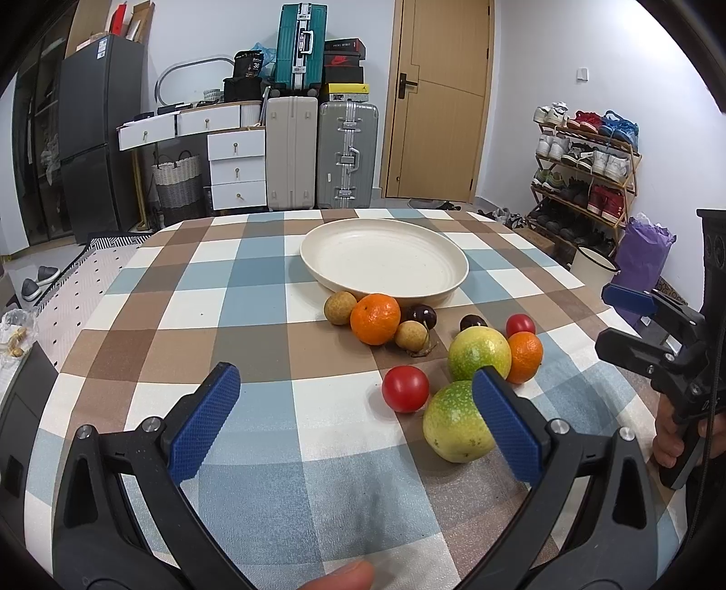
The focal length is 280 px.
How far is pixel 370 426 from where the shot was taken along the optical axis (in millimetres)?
209

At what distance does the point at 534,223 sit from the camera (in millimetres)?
1858

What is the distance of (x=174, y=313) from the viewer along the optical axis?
0.30 meters

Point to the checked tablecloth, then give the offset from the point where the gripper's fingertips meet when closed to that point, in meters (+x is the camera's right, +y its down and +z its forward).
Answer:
[282, 454], offset (-0.056, 0.095, 0.050)

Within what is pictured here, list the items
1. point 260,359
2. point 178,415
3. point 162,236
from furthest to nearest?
point 162,236 → point 260,359 → point 178,415

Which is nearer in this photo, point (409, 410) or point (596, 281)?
point (409, 410)

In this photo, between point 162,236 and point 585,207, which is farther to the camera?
point 585,207

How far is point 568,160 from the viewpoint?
1349 mm

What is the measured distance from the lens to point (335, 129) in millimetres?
1714

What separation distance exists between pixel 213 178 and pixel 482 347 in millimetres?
2073

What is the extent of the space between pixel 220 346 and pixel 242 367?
4.2cm

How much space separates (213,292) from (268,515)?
290mm

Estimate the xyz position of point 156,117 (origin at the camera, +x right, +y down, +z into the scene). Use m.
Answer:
(-1.393, -1.177, 1.314)

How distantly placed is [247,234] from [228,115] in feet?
5.11

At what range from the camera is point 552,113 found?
1.37 m

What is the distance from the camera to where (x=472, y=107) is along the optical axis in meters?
2.27

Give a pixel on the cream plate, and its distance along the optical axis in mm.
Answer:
(384, 259), 441 mm

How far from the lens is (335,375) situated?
254mm

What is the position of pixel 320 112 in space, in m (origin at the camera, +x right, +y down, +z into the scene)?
(-0.238, -1.173, 1.633)
